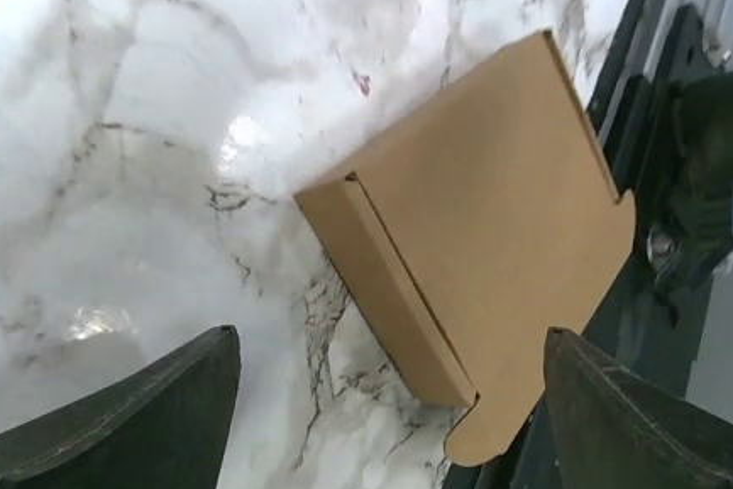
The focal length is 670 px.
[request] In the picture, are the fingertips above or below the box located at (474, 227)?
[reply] Below.
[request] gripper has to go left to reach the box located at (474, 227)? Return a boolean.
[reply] False
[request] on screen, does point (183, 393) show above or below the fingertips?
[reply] Below.
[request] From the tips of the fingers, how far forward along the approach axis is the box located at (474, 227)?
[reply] 6.8 centimeters.
